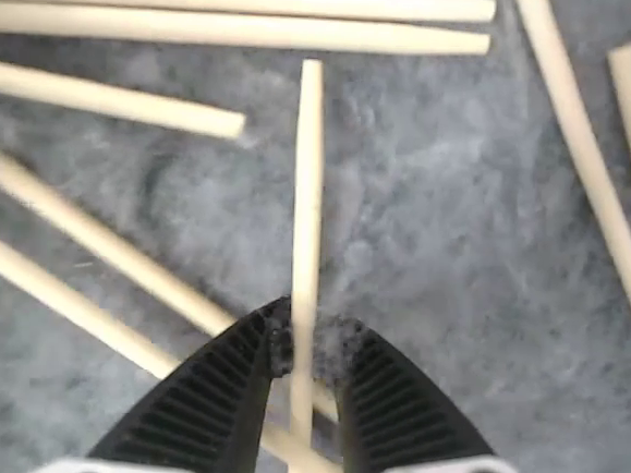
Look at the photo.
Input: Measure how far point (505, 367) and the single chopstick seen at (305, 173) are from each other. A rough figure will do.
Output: 0.08 meters.
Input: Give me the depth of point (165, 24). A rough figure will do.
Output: 0.11 meters.
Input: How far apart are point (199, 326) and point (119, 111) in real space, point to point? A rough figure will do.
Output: 0.05 meters.
